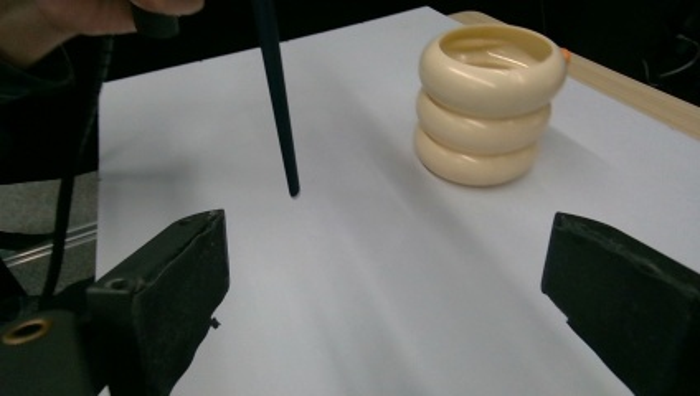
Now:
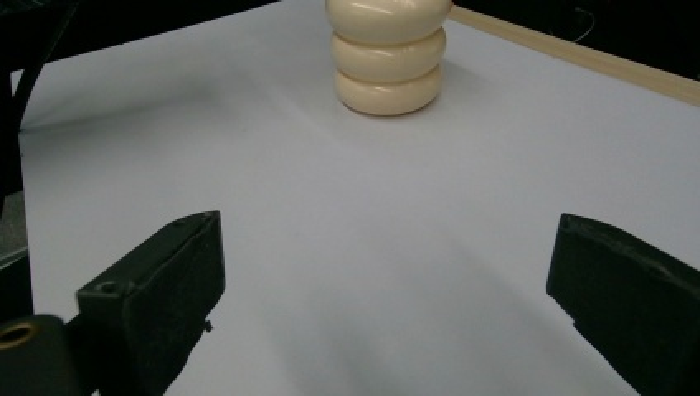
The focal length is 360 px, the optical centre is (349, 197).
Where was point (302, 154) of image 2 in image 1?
[373, 219]
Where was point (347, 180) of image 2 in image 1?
[419, 262]
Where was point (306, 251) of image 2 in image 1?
[369, 348]
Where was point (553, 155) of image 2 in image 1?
hidden
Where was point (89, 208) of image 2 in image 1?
hidden
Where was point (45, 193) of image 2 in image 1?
[117, 225]
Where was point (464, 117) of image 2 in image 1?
[557, 198]
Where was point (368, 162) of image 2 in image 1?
[444, 242]
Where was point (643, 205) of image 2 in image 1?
out of view
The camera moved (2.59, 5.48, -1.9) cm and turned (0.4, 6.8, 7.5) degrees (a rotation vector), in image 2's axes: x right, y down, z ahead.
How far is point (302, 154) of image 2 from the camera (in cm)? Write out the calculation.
Same point in image 1: (373, 219)
Lens distortion: small
Corrected for the turn = (373, 219) rotated by (-0.4, -6.8, -7.5) degrees = (333, 221)
Shift in y = 221 - 154 = 67 px
Pixels from centre = 221 - 197 = 24 px
Depth = (focal length × move down - pixels from centre × move ahead) / shift = (360 × 5.48 - 24 × (-1.9)) / 67 = (1972.8 - (-45.6)) / 67 = 2018.4 / 67 = 30.1 cm
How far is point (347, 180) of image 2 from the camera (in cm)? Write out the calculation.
Same point in image 1: (419, 262)
Lens distortion: small
Corrected for the turn = (419, 262) rotated by (-0.4, -6.8, -7.5) degrees = (384, 257)
Shift in y = 257 - 180 = 77 px
Pixels from centre = 257 - 197 = 60 px
Depth = (focal length × move down - pixels from centre × move ahead) / shift = (360 × 5.48 - 60 × (-1.9)) / 77 = (1972.8 - (-114)) / 77 = 2086.8 / 77 = 27.1 cm
